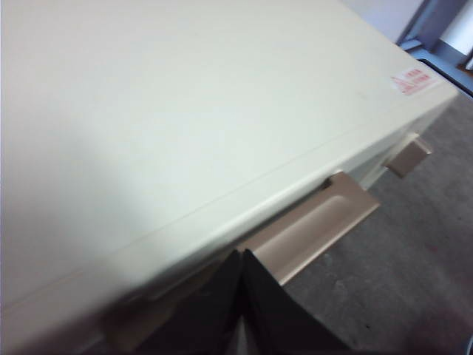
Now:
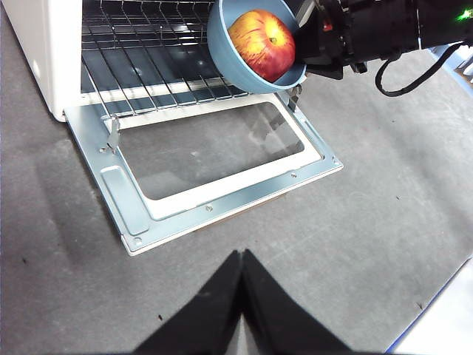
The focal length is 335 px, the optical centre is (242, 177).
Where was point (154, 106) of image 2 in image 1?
out of view
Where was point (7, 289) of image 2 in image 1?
out of view
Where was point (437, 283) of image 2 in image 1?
out of view
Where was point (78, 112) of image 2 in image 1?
out of view
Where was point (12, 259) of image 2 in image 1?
out of view
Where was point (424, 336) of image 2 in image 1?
out of view
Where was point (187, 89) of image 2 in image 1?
hidden
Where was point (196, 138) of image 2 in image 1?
out of view
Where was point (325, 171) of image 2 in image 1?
out of view
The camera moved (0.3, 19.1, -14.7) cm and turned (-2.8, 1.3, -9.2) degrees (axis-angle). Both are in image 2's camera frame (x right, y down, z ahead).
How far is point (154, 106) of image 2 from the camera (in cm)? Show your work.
Same point in image 1: out of view, so can't triangulate
Depth by eye ≈ 38.0 cm
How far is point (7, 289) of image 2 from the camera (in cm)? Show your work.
Same point in image 1: out of view, so can't triangulate
Depth by eye ≈ 26.7 cm
